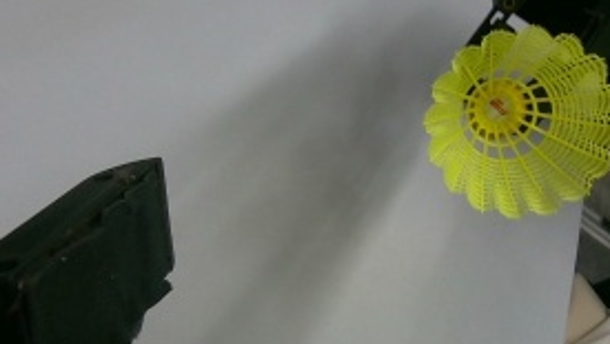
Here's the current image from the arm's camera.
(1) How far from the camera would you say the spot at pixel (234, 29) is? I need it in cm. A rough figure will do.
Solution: 33 cm
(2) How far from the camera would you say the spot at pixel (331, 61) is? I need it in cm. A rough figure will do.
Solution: 35 cm
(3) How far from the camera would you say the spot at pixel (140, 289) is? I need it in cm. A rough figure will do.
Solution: 8 cm
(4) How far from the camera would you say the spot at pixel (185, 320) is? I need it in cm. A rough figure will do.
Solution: 21 cm
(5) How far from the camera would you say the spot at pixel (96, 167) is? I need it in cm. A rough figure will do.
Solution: 24 cm
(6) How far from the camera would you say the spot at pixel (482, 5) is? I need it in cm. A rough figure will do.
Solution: 48 cm
